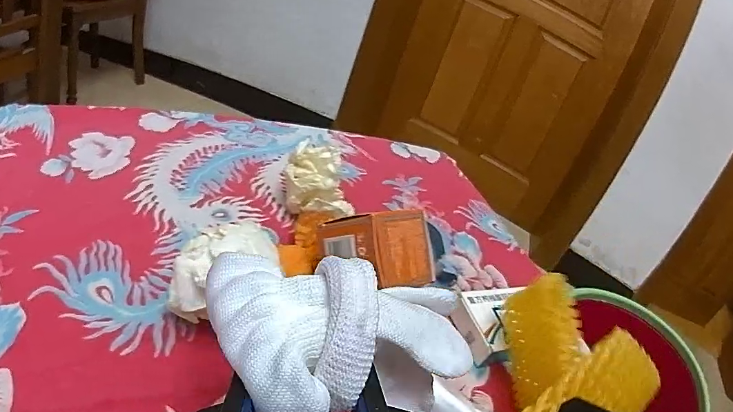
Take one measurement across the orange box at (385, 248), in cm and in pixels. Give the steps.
Physical span ≈ 6.3 cm
Opposite edges: (323, 253), (430, 246)
Apparent span = √((430 − 323)² + (253 − 246)²) = 107 px
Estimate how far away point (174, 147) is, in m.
0.350
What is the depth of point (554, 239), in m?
1.354
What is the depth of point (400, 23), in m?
1.297
